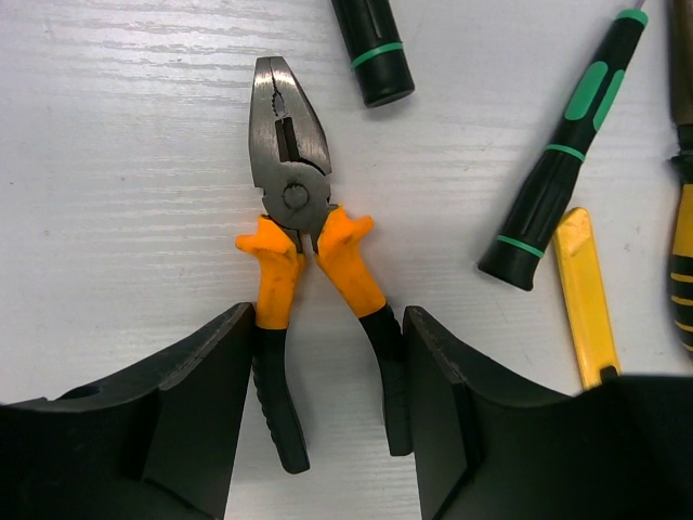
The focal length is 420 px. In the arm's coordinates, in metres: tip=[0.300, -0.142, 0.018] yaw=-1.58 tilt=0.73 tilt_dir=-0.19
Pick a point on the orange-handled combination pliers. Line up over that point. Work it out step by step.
Orange-handled combination pliers: pixel (290, 206)
Spot straight below the gripper: (325, 312)
Offset right in the picture ≈ -0.012 m
Offset up in the picture ≈ 0.039 m
Picture right, in the arm's axes = (cos(yaw), sin(yaw)) = (cos(-1.58), sin(-1.58)) = (-0.009, -1.000)
Picture up, in the arm's axes = (-sin(yaw), cos(yaw)) = (1.000, -0.009)
Move = offset right × picture right + offset up × picture up = -0.012 × (-0.009, -1.000) + 0.039 × (1.000, -0.009) = (0.039, 0.012) m
New position = tip + move = (0.300, -0.142) + (0.039, 0.012) = (0.339, -0.130) m
Distance to move = √(0.039² + 0.012²) = 0.041 m
Lined up before the move (within 0.02 m)? 0.041 ≥ 0.02, so no
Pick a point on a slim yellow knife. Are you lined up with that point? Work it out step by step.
Slim yellow knife: pixel (585, 293)
Spot straight below the gripper: (325, 312)
Offset right in the picture ≈ 0.095 m
Offset up in the picture ≈ 0.007 m
Picture right, in the arm's axes = (cos(yaw), sin(yaw)) = (cos(-1.58), sin(-1.58)) = (-0.009, -1.000)
Picture up, in the arm's axes = (-sin(yaw), cos(yaw)) = (1.000, -0.009)
Move = offset right × picture right + offset up × picture up = 0.095 × (-0.009, -1.000) + 0.007 × (1.000, -0.009) = (0.006, -0.095) m
New position = tip + move = (0.300, -0.142) + (0.006, -0.095) = (0.306, -0.237) m
Distance to move = √(0.006² + (-0.095)²) = 0.095 m
Lined up (within 0.02 m)? 0.095 ≥ 0.02, so no
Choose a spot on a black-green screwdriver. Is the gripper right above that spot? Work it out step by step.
Black-green screwdriver: pixel (552, 163)
Spot straight below the gripper: (325, 312)
Offset right in the picture ≈ 0.074 m
Offset up in the picture ≈ 0.053 m
Picture right, in the arm's axes = (cos(yaw), sin(yaw)) = (cos(-1.58), sin(-1.58)) = (-0.009, -1.000)
Picture up, in the arm's axes = (-sin(yaw), cos(yaw)) = (1.000, -0.009)
Move = offset right × picture right + offset up × picture up = 0.074 × (-0.009, -1.000) + 0.053 × (1.000, -0.009) = (0.052, -0.074) m
New position = tip + move = (0.300, -0.142) + (0.052, -0.074) = (0.352, -0.216) m
Distance to move = √(0.052² + (-0.074)²) = 0.090 m
Lined up (within 0.02 m)? 0.090 ≥ 0.02, so no
